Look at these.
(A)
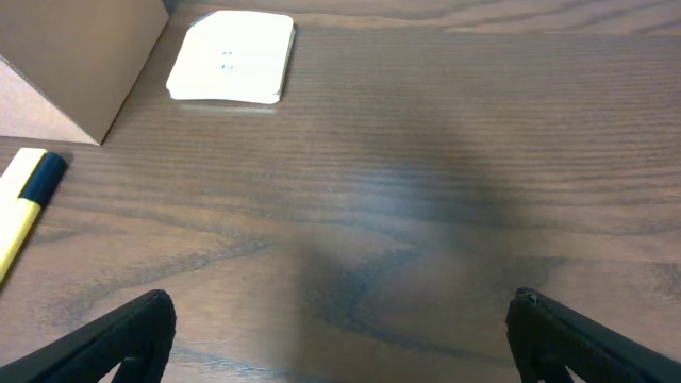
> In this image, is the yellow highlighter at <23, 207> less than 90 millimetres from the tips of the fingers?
No
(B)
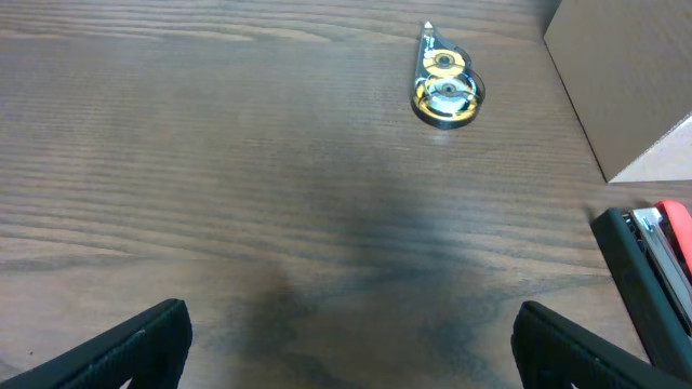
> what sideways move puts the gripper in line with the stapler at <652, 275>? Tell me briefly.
Roughly 144 millimetres right.
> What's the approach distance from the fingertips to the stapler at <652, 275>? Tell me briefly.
61 millimetres along the approach axis.
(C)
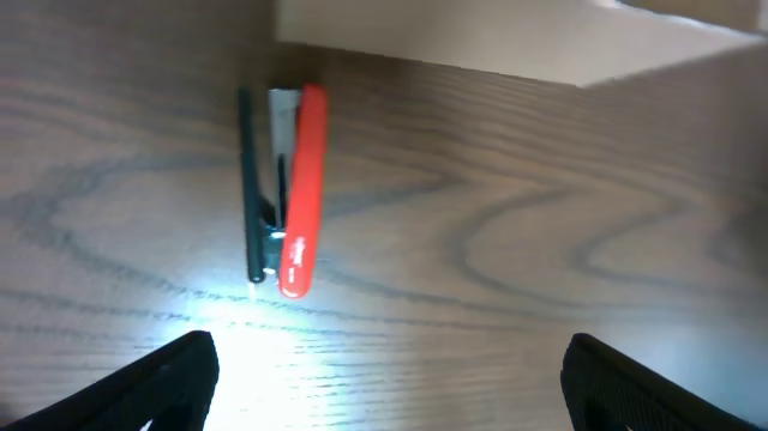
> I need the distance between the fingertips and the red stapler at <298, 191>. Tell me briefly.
Roughly 106 millimetres.
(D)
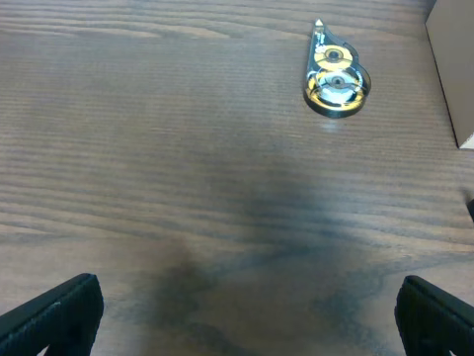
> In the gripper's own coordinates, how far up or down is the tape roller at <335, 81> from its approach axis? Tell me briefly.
That's 33 millimetres up, gripper frame.
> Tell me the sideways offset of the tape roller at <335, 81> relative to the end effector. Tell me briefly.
It comes to 64 millimetres right.
